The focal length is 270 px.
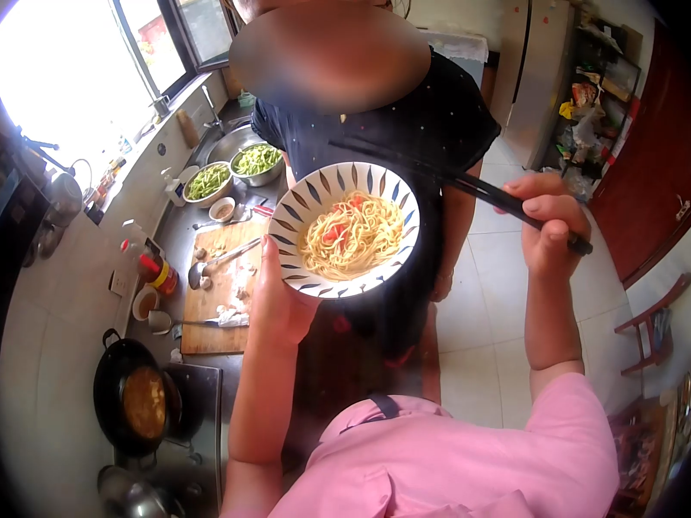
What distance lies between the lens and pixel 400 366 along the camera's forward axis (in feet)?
4.166

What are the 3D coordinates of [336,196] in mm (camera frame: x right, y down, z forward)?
(-12, -85, 356)

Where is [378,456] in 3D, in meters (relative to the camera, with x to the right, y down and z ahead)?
(0.041, 0.233, 0.249)

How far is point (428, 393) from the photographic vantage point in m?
1.261

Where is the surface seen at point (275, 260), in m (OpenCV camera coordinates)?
(-0.076, 0.001, 0.283)

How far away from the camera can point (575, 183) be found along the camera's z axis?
168.2cm

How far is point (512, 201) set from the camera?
0.167 meters

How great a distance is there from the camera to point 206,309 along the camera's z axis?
2.596 feet

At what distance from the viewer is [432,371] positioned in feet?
4.319

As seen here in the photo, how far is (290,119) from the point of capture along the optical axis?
41.3 cm

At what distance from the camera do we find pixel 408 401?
18.29 inches

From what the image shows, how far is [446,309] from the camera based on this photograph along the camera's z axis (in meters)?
1.547

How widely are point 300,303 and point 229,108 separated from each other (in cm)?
193.7

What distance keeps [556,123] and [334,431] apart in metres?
2.804

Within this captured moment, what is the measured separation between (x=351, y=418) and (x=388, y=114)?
53.2 centimetres

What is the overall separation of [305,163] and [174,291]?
76.1cm
